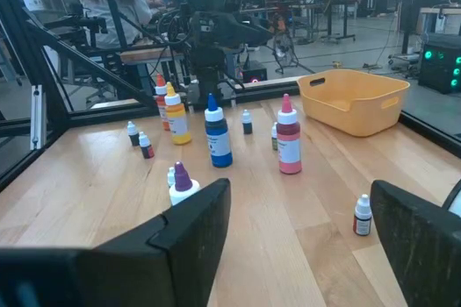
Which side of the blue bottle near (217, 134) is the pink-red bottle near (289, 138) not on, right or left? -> left
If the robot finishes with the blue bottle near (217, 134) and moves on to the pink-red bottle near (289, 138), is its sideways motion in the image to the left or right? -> right
